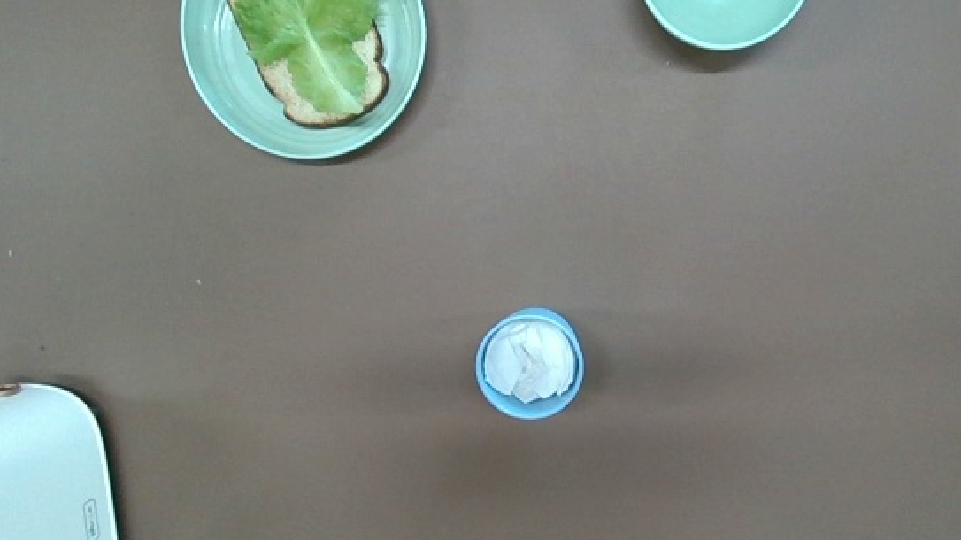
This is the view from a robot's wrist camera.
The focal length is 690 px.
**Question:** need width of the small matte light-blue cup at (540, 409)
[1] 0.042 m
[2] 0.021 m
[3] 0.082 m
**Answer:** 3

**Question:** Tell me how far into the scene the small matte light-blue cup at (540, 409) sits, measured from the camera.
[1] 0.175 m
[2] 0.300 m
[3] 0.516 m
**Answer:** 3

